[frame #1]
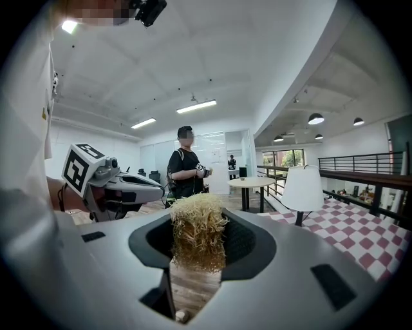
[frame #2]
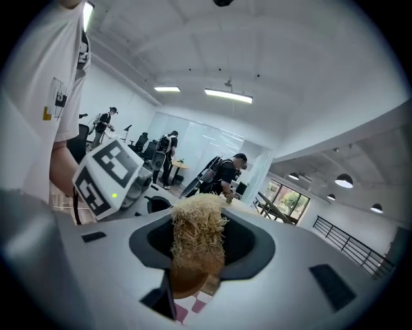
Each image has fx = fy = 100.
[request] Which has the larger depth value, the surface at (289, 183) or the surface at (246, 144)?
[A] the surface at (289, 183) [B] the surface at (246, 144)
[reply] A
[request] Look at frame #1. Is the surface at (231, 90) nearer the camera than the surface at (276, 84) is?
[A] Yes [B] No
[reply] B
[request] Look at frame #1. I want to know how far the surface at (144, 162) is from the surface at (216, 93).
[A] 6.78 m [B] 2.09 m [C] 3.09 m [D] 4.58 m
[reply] D
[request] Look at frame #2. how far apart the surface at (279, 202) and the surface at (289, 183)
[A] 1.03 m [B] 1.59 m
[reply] B
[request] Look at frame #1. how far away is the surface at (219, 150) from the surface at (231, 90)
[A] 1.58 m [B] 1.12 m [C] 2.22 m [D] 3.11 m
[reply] C
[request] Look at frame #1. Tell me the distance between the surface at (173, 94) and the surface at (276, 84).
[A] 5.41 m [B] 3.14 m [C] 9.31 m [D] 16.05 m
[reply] B
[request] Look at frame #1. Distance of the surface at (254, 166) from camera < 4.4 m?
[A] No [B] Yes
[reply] B
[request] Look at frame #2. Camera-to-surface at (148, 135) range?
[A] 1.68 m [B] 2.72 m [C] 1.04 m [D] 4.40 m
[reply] D
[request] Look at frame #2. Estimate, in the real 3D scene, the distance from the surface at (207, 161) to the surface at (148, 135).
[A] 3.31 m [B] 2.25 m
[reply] A
